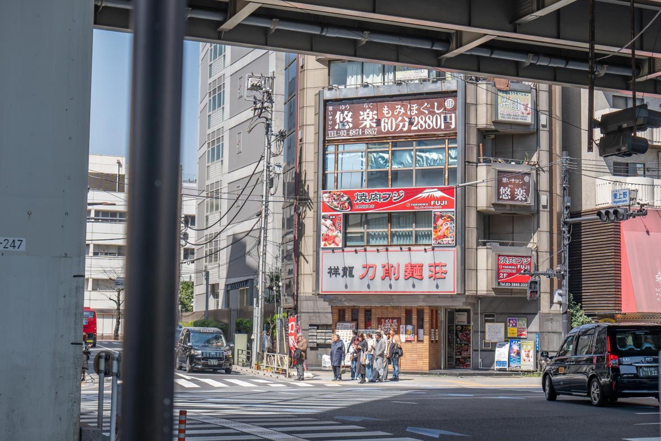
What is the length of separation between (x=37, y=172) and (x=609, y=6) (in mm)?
12457

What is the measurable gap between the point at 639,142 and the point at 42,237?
10.0 metres

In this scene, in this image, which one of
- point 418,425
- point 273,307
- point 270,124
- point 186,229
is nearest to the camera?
point 418,425

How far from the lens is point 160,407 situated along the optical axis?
260cm

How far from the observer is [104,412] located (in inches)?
649

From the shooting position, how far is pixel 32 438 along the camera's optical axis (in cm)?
905

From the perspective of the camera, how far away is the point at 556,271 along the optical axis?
1351 inches

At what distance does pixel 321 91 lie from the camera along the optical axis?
38.4 meters

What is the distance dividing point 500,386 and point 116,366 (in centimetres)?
2131

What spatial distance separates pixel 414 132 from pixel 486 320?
9322 millimetres

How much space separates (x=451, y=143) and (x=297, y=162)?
8256 mm

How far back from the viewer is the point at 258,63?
55.5 m

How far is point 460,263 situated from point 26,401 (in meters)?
28.8

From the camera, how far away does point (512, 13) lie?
16.2 meters

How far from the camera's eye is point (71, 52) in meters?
9.74

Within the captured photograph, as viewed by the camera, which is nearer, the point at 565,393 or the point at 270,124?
the point at 565,393

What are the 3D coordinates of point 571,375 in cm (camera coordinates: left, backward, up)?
(-581, -1968, -373)

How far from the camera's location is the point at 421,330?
3718 centimetres

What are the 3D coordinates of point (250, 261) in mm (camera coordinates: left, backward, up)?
(5307, -54185, -2687)

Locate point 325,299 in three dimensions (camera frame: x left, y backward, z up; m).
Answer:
(0.24, -38.20, -3.67)

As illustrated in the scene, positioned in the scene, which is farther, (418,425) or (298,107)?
(298,107)

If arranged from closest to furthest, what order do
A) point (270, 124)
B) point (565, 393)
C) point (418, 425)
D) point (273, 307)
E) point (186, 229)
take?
point (418, 425)
point (565, 393)
point (270, 124)
point (273, 307)
point (186, 229)

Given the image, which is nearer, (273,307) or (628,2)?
(628,2)
